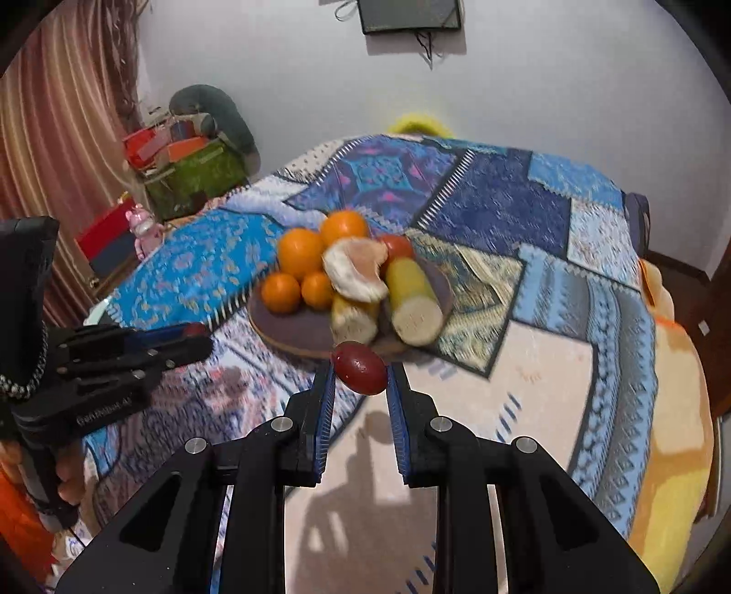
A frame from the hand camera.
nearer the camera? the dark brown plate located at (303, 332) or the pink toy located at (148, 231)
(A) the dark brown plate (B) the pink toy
(A) the dark brown plate

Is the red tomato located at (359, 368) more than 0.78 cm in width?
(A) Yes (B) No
(A) Yes

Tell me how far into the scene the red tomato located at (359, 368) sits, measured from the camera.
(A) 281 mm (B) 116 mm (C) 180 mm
(B) 116 mm

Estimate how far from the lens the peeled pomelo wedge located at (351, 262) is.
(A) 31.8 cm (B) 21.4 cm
(B) 21.4 cm

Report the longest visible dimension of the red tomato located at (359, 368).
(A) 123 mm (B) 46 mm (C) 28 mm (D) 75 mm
(C) 28 mm

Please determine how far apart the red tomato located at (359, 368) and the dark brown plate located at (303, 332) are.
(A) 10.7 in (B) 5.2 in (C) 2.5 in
(B) 5.2 in

